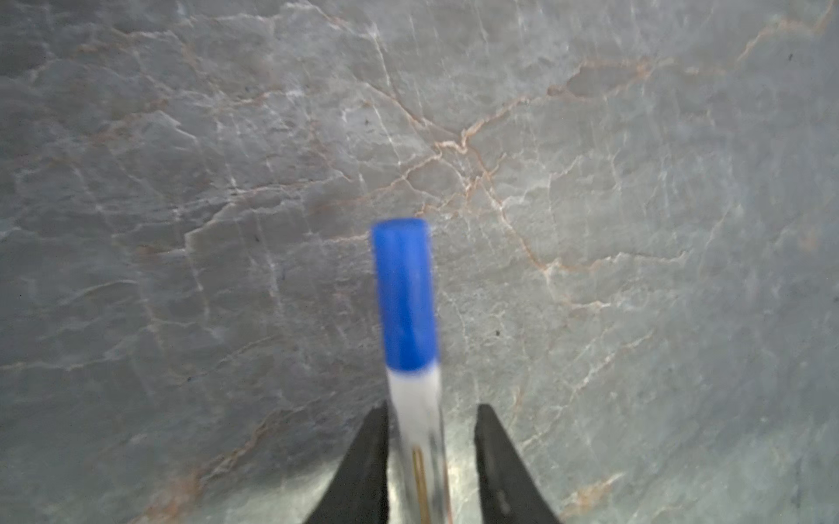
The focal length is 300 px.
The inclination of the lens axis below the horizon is 73 degrees.
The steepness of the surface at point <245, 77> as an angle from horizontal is 0 degrees.
